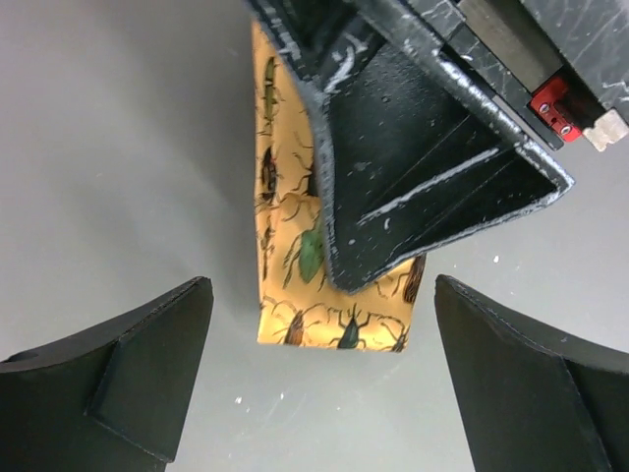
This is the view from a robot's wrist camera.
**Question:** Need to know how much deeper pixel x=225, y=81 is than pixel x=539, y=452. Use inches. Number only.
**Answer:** 3.6

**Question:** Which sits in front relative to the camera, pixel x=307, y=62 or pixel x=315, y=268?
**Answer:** pixel x=307, y=62

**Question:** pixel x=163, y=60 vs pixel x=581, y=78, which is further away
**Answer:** pixel x=163, y=60

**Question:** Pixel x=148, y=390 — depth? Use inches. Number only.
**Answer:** 3.8

